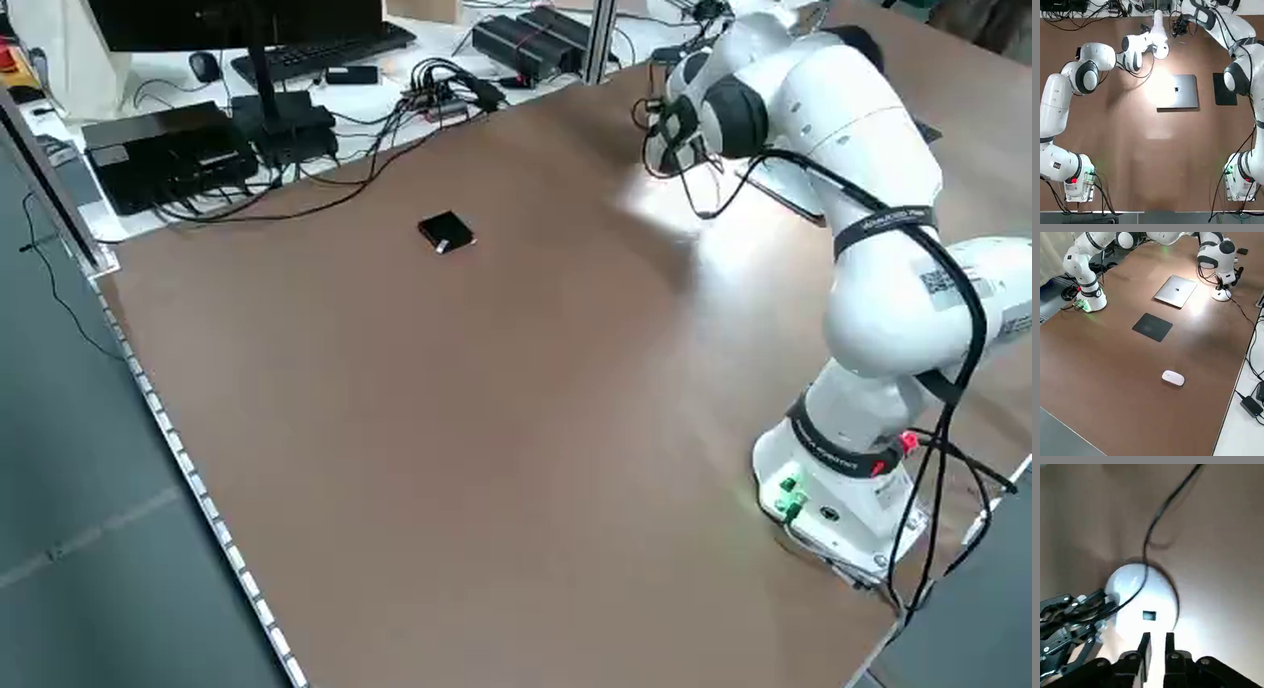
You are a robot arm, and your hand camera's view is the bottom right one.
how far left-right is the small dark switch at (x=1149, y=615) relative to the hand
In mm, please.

Left by 23 mm

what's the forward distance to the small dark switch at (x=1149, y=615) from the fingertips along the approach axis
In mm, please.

128 mm

